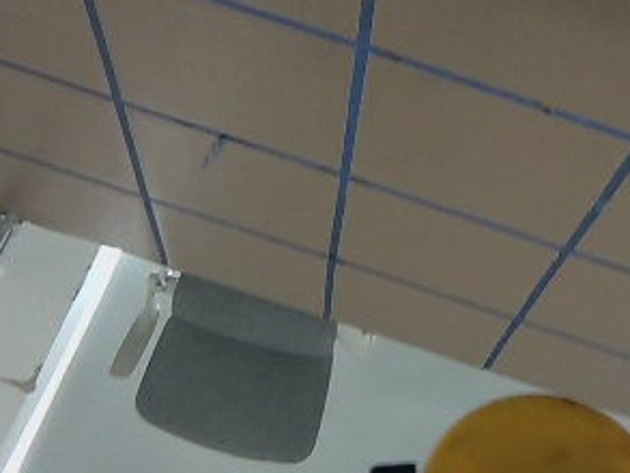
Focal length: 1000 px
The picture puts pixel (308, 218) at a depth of 45.3 in.
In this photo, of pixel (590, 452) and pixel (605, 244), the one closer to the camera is pixel (590, 452).
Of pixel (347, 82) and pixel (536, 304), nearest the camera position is pixel (347, 82).
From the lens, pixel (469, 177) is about 36.6 in away.
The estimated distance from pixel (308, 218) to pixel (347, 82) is 12.6 in.
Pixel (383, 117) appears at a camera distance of 34.8 in.
